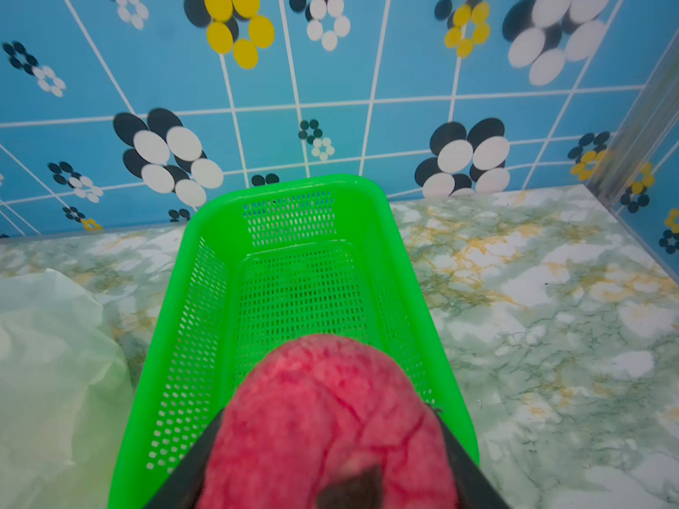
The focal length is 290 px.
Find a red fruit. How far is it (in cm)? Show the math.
Pixel: (331, 429)
Endpoints: (219, 430), (440, 430)
Size in pixels = 440 − 219 = 221 px
Real size ≈ 5.2 cm
Distance from the camera = focal length × real size ÷ size in pixels = 290 × 5.2 ÷ 221 = 6.8 cm
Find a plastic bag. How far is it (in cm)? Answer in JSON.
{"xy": [5, 388], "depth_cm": 22.8}
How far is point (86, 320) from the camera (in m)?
0.302
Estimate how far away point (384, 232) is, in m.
0.336
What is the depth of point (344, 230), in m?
0.444
